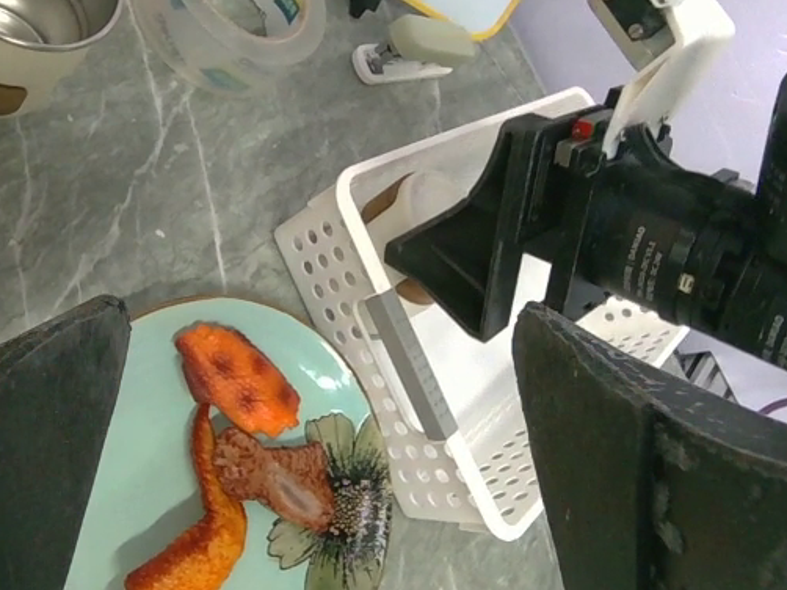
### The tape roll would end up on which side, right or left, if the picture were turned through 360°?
Left

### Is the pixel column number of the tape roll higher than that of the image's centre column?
No

